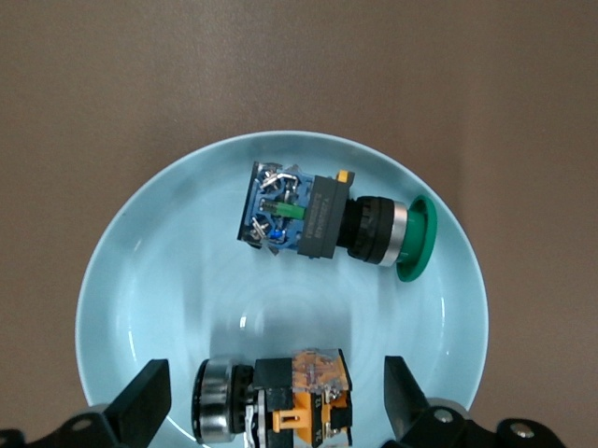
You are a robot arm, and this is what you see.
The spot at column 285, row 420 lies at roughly 15 cm from the camera.
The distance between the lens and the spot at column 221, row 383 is 15 cm.
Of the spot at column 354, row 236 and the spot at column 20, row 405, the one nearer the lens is the spot at column 354, row 236.
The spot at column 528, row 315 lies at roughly 19 cm from the camera.
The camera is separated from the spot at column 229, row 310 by 18 cm.
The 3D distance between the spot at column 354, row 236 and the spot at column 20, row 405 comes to 18 cm.
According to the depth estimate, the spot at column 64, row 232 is 17 cm from the camera.
